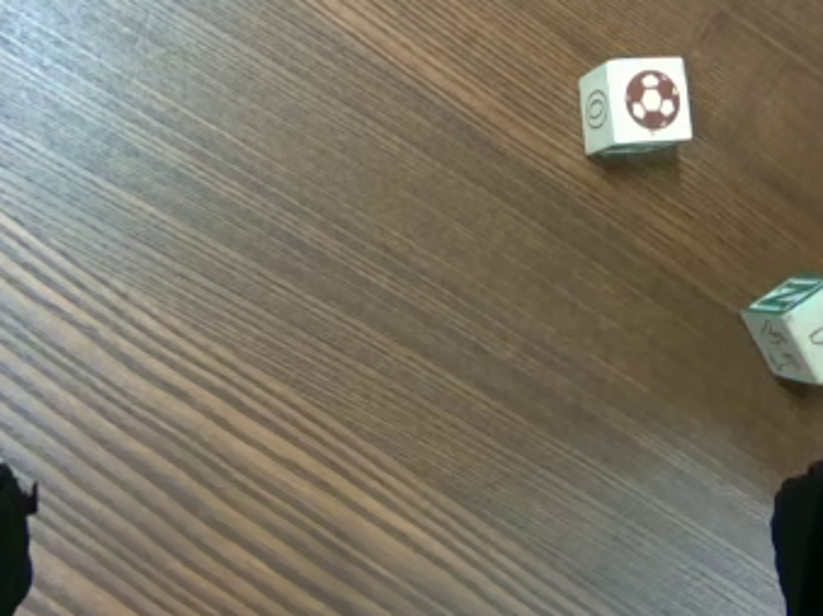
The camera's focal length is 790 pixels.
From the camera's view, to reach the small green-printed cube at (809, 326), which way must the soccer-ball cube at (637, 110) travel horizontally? Right.
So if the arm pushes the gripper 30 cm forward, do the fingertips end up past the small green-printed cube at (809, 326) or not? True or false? True.
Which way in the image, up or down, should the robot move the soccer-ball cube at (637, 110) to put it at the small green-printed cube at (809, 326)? Down.
